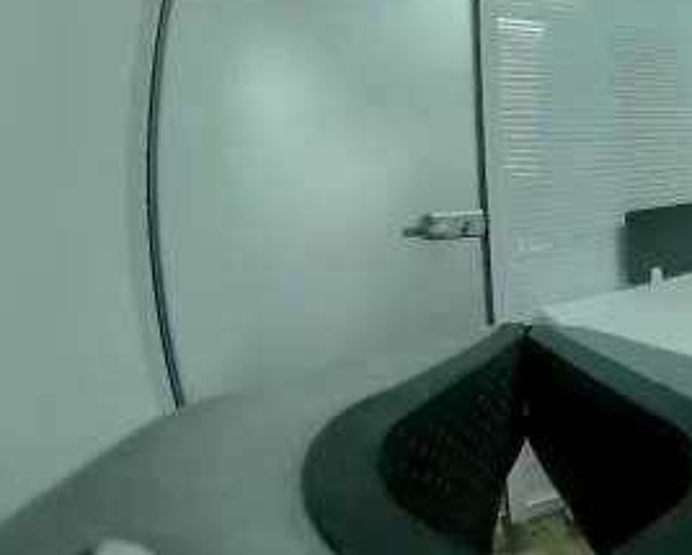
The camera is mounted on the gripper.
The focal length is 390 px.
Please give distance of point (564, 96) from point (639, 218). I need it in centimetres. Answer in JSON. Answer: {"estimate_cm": 42.8}
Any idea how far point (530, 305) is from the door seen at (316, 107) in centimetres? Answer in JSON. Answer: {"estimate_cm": 77.5}
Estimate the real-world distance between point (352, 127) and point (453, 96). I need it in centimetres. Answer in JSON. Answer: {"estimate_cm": 27.5}
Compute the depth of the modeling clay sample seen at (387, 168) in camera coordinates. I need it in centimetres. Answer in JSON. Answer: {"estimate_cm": null}
